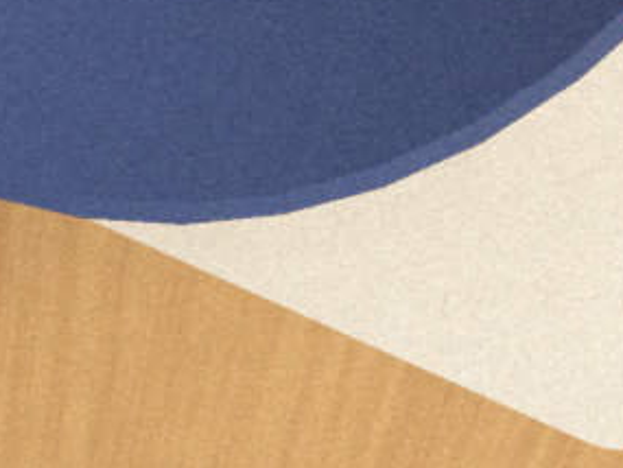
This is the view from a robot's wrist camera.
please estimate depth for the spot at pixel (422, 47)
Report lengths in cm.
About 12.5 cm
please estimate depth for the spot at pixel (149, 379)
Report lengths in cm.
About 15.8 cm
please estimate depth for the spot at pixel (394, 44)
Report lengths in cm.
About 12.5 cm
